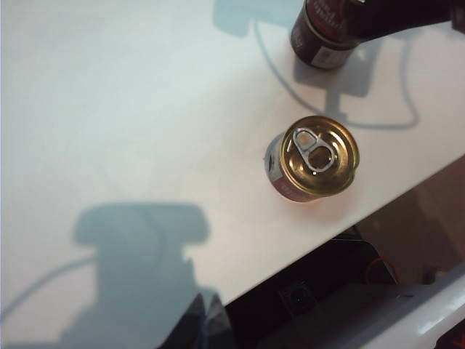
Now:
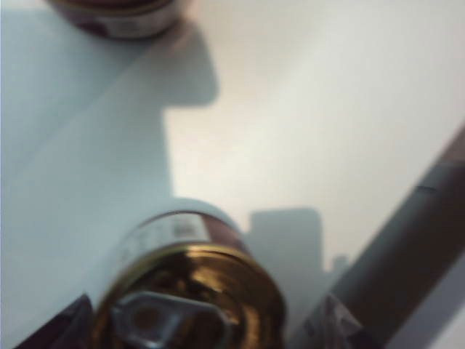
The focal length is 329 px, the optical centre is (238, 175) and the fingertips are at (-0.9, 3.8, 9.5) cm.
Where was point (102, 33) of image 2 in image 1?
[308, 61]
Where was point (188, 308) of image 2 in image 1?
[320, 142]
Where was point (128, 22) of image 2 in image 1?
[327, 53]
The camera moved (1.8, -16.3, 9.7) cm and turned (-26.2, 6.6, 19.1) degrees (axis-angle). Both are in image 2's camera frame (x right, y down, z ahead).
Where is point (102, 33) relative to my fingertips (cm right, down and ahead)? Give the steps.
Same point in image 1: (308, 61)
Lens distortion: small
Without the rotation = (308, 61) rotated by (26.2, -6.6, -19.1) degrees = (201, -170)
Disparity in y = -170 − 33 = -203 px
Pixels from centre = -170 − 175 = -345 px
Depth = (focal length × move down − pixels from centre × move ahead) / disparity = (329 × (-16.3) − (-345) × 9.7) / (-203) = (-5362.7 − (-3346.5)) / (-203) = -2016.2 / (-203) = 9.9 cm
Right of the camera = (x − centre x) × depth / focal length = (102 − 238) × 9.9 / 329 = -4.1 cm
Down from the camera = (y − centre y) × depth / focal length = (33 − 175) × 9.9 / 329 = -4.3 cm
Offset = (right, down, depth) − fingertips = (-4.1, -4.3, 9.9) − (-0.9, 3.8, 9.5) = (-3.2, -8.1, 0.4) cm
Would closing now pinch that exact spot? no
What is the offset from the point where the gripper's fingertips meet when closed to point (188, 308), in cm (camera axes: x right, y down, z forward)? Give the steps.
Same point in image 1: (320, 142)
Lens distortion: small
Without the rotation = (320, 142) rotated by (26.2, -6.6, -19.1) degrees = (247, -49)
Disparity in y = -49 − 308 = -357 px
Pixels from centre = -49 − 175 = -224 px
Depth = (focal length × move down − pixels from centre × move ahead) / disparity = (329 × (-16.3) − (-224) × 9.7) / (-357) = (-5362.7 − (-2172.8)) / (-357) = -3189.9 / (-357) = 8.9 cm
Right of the camera = (x − centre x) × depth / focal length = (188 − 238) × 8.9 / 329 = -1.4 cm
Down from the camera = (y − centre y) × depth / focal length = (308 − 175) × 8.9 / 329 = 3.6 cm
Offset = (right, down, depth) − fingertips = (-1.4, 3.6, 8.9) − (-0.9, 3.8, 9.5) = (-0.5, -0.2, -0.6) cm
Would closing now pinch that exact spot? yes
